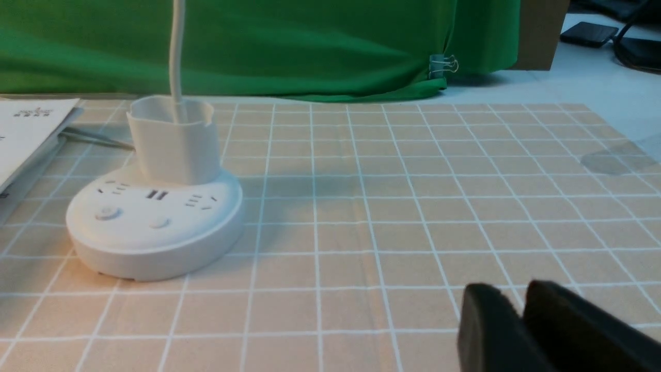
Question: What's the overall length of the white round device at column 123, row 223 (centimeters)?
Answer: 13.0 cm

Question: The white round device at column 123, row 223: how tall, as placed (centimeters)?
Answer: 3.5 cm

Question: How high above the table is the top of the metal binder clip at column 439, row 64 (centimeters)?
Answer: 5.3 cm

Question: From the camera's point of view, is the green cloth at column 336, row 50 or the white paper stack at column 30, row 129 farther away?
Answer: the green cloth

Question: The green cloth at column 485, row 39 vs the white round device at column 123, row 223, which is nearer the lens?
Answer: the white round device

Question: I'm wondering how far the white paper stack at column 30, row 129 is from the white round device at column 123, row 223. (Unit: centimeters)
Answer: 18.8 cm

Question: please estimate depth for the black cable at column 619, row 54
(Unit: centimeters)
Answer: 82.7 cm

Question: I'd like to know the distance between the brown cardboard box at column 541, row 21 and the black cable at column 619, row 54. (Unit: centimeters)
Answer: 23.6 cm

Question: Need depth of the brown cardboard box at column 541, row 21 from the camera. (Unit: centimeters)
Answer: 69.7 cm

